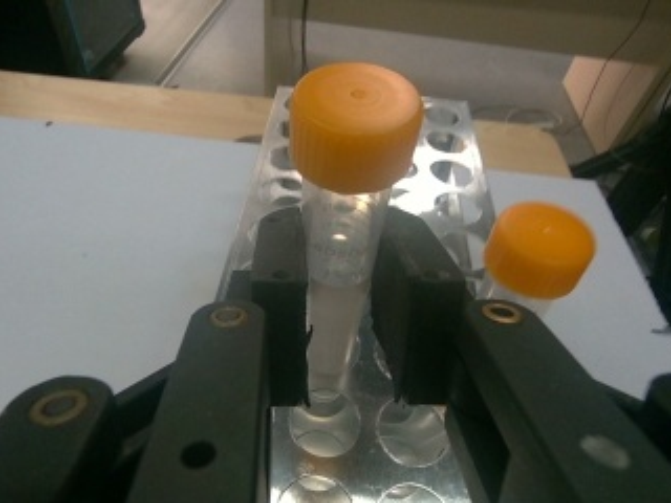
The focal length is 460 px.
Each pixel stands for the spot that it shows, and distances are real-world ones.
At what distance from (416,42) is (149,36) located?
1193 millimetres

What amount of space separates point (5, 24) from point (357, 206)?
154.4 cm

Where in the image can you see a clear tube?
[338,260]

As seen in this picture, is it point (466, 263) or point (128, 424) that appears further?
point (466, 263)

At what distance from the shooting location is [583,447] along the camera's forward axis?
49 millimetres

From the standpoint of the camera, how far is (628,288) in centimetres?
27.1

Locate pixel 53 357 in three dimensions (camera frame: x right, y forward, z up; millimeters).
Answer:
(-131, 203, -49)

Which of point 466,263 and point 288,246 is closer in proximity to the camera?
point 288,246

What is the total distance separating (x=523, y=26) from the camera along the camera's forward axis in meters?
1.276

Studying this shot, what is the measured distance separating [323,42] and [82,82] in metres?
1.807

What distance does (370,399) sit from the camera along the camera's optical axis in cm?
12.0

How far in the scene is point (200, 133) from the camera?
1.198 ft

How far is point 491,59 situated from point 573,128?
1.820ft

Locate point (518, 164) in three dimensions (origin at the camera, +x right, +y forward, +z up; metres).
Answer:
(0.146, 0.374, 0.070)

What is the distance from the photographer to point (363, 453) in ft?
0.394

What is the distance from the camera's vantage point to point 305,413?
0.373ft

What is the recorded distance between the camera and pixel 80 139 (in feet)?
1.027

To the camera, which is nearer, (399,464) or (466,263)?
(399,464)
